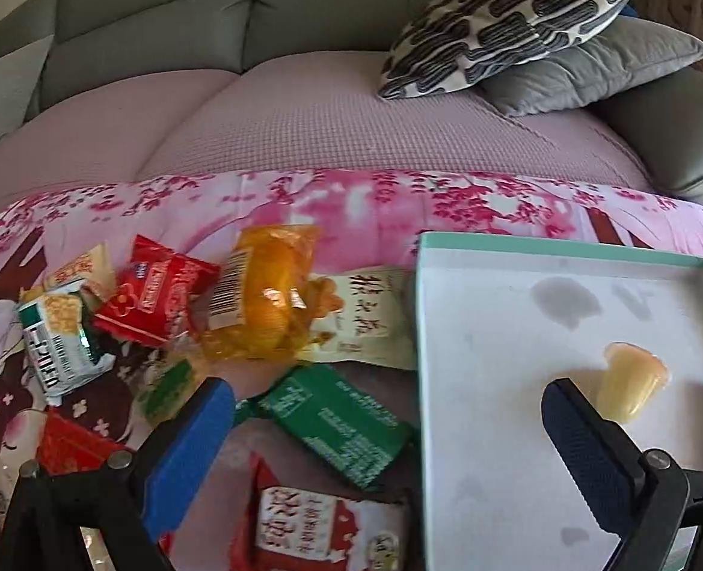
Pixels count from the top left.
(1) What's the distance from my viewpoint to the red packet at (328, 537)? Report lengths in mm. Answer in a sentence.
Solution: From the viewpoint of this photo, the red packet at (328, 537) is 130 millimetres away.
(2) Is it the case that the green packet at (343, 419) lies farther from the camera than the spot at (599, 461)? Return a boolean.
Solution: True
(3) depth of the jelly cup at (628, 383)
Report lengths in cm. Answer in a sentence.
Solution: Along the camera's viewing axis, the jelly cup at (628, 383) is 15.5 centimetres out.
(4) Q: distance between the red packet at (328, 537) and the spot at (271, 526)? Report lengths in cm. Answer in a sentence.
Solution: As the crow flies, the red packet at (328, 537) to the spot at (271, 526) is 2.5 centimetres.
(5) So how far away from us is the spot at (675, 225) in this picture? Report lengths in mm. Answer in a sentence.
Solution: The distance from the camera to the spot at (675, 225) is 297 millimetres.
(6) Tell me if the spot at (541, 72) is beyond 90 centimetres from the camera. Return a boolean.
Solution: False
